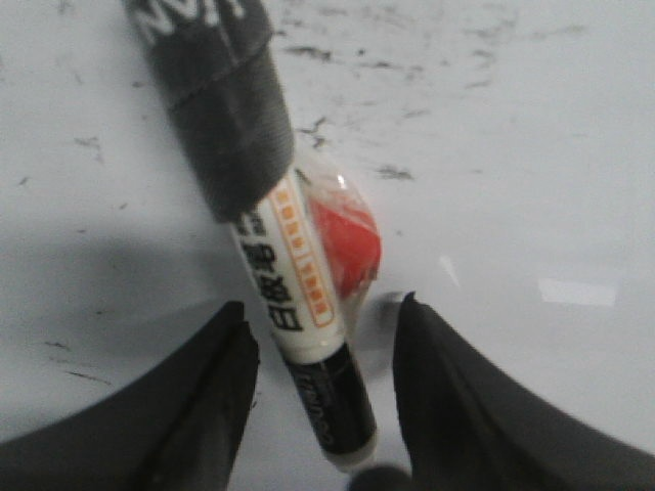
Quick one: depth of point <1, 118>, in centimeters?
Point <1, 118> sits 11 centimeters from the camera.

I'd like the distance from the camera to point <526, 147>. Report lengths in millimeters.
Seen from the camera, point <526, 147> lies at a depth of 103 millimeters.

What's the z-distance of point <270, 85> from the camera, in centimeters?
The camera is separated from point <270, 85> by 8 centimeters.

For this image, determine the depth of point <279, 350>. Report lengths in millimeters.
Point <279, 350> appears at a camera distance of 102 millimeters.

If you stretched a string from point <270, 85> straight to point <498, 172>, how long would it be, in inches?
The straight-line distance between point <270, 85> and point <498, 172> is 2 inches.

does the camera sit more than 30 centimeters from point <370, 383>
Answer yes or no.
No.

